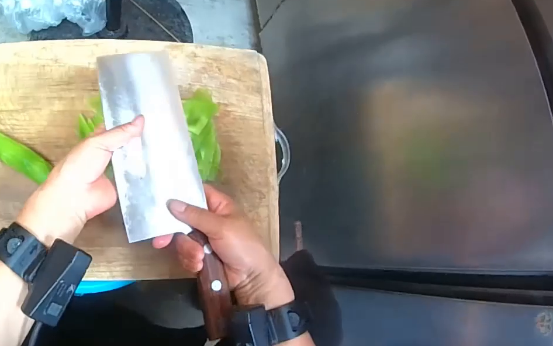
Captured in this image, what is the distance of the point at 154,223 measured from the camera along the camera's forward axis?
1.093ft

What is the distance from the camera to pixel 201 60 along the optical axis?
0.503 metres

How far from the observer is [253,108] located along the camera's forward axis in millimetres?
524

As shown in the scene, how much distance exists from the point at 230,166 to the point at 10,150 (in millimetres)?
294

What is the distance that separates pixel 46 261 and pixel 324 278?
0.356 metres

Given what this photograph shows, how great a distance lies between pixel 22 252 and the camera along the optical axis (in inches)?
9.07

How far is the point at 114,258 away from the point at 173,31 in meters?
0.653

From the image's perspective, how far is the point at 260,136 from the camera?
20.57 inches

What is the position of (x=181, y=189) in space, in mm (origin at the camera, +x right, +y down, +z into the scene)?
(-96, 16, 354)

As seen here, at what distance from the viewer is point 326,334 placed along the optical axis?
0.432 metres

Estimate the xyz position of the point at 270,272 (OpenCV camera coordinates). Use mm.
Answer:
(-4, 98, 346)

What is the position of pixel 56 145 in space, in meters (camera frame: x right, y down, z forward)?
(-0.276, -0.042, 0.394)

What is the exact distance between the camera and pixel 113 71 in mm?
343

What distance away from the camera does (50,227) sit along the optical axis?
25.8 cm

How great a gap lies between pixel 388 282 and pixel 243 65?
373 millimetres

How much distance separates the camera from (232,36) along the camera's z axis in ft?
3.178

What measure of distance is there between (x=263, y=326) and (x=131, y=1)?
0.842 metres
